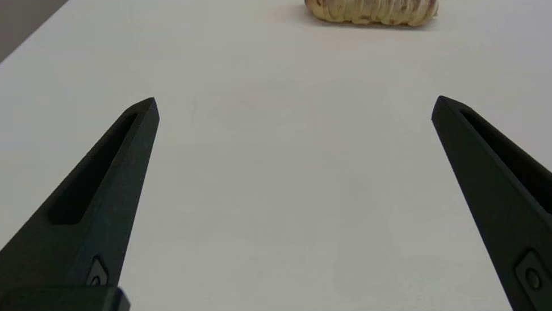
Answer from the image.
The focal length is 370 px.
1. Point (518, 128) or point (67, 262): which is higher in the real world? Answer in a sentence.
It's point (67, 262).
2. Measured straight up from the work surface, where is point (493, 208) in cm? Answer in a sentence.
Its height is 12.0 centimetres.
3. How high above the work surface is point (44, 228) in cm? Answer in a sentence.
Its height is 13.3 centimetres.
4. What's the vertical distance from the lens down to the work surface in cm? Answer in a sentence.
It's 19.6 centimetres up.
